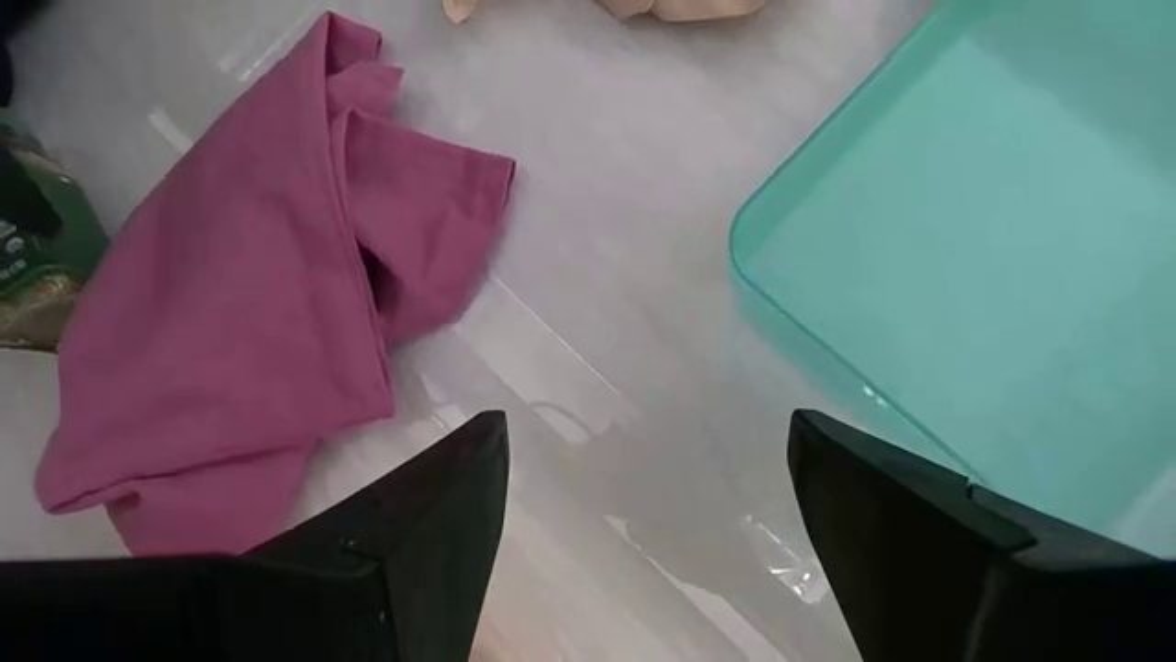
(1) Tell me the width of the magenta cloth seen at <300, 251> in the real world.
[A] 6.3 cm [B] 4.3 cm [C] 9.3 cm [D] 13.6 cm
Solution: [D] 13.6 cm
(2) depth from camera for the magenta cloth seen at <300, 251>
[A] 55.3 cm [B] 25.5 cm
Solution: [B] 25.5 cm
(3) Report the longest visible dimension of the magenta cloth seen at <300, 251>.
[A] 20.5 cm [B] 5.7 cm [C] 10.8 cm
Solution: [A] 20.5 cm
